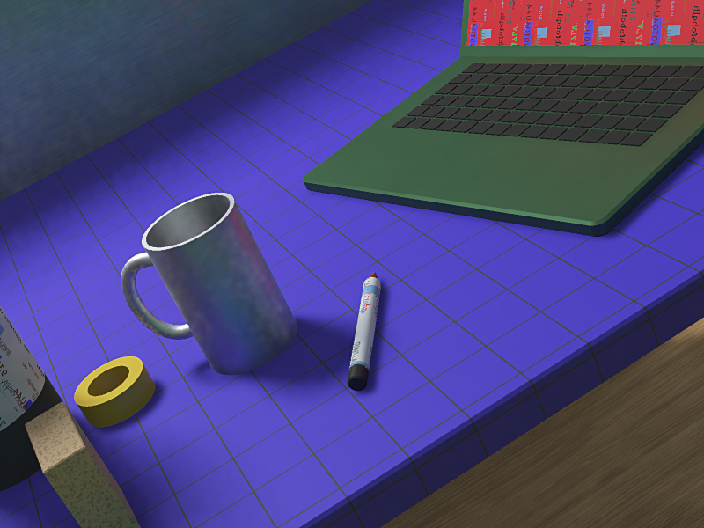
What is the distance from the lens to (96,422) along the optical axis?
755 millimetres

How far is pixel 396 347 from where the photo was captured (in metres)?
0.697

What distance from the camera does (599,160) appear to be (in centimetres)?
77.2

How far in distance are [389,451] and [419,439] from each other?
18 mm

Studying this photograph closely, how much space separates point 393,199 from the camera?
860 mm

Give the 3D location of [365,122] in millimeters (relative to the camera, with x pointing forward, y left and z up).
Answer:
(1034, -13, 132)

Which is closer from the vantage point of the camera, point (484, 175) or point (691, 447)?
point (484, 175)

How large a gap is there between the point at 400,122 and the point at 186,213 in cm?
27.8

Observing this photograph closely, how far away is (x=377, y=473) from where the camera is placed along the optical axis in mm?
601

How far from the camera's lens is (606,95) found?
0.854m

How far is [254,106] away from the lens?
120.0 centimetres

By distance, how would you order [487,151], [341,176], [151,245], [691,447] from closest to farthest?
[151,245] < [487,151] < [341,176] < [691,447]

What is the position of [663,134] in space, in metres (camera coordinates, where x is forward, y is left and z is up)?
(0.768, -0.215, 0.090)

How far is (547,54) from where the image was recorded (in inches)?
37.96

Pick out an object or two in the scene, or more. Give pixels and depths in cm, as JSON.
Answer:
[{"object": "box", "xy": [78, 471], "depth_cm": 59.8}]

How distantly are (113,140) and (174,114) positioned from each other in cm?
7.8

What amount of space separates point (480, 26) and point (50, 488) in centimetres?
57.1
